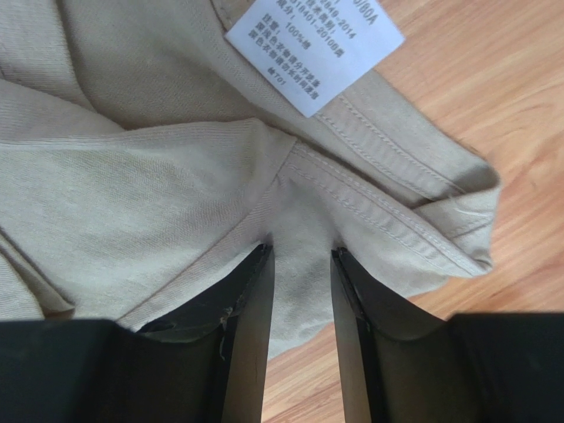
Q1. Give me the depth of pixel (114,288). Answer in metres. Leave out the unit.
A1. 0.151

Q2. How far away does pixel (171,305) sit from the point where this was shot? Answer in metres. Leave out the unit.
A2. 0.157

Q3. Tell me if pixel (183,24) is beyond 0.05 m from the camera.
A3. Yes

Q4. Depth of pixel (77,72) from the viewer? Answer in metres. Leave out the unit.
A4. 0.106

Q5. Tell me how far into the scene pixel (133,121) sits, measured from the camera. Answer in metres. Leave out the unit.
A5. 0.115

